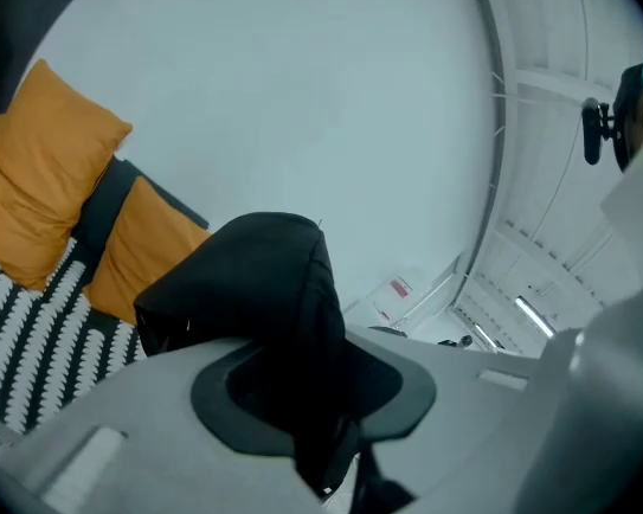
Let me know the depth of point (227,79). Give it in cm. ~32.5 cm
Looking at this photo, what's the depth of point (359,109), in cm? ~55.1 cm
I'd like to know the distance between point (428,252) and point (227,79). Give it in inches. ~73.9 in
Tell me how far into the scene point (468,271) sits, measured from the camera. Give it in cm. ~319.2 cm
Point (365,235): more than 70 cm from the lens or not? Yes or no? yes
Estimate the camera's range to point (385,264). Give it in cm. ~132.0 cm
